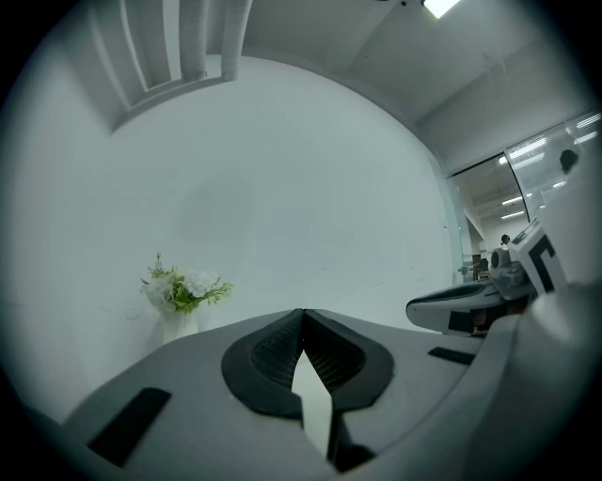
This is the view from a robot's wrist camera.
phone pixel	Not in frame
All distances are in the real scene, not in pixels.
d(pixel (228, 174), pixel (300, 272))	0.41 metres
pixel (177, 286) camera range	0.18 metres
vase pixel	(180, 326)
